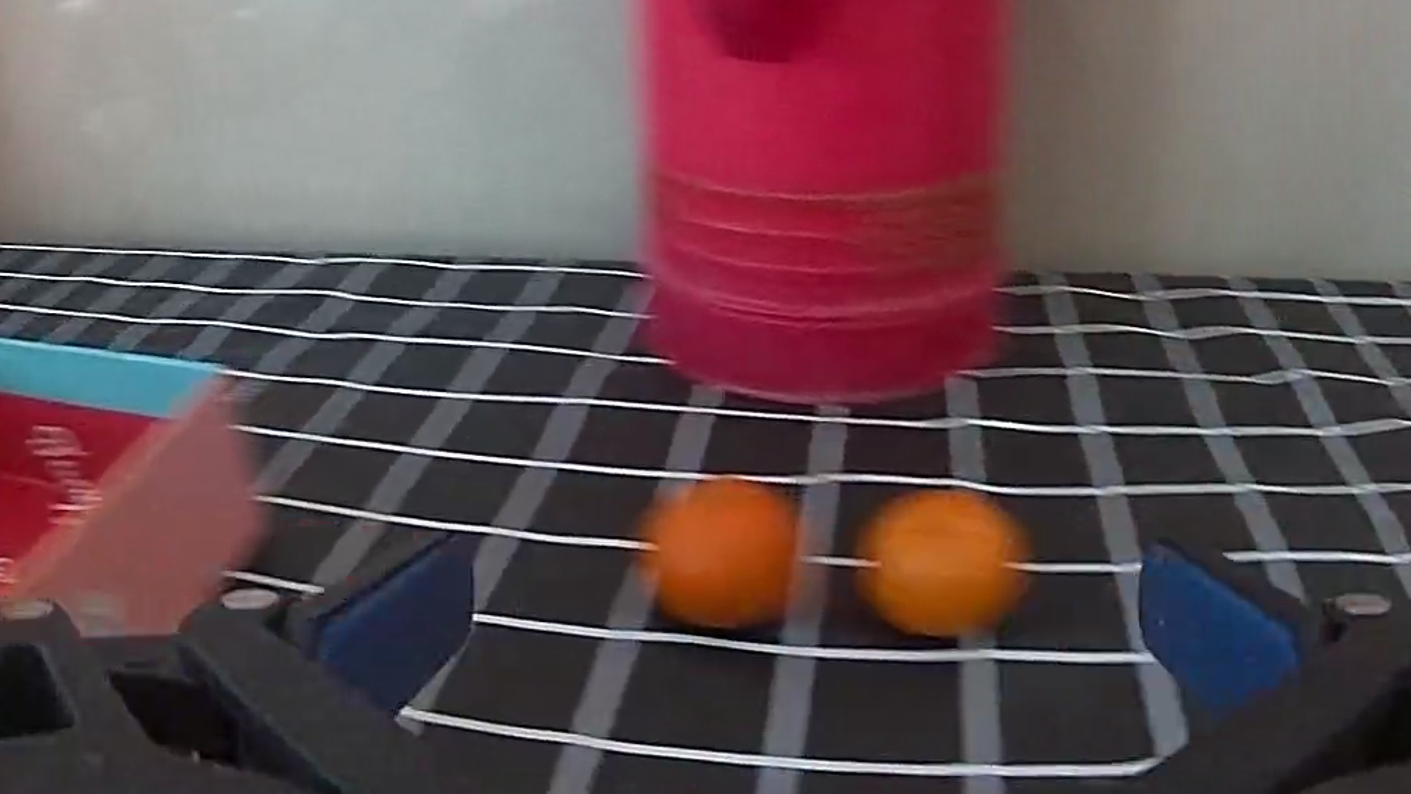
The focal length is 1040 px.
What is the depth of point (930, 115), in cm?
33.5
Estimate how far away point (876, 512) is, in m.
0.30
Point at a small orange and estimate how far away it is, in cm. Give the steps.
Pixel: (945, 554)
Endpoints: (866, 562), (1022, 562)
Size in pixels = 1022 − 866 = 156 px
Real size ≈ 3.8 cm
Depth = focal length × real size ÷ size in pixels = 1040 × 3.8 ÷ 156 = 25.3 cm
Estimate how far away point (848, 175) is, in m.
0.34
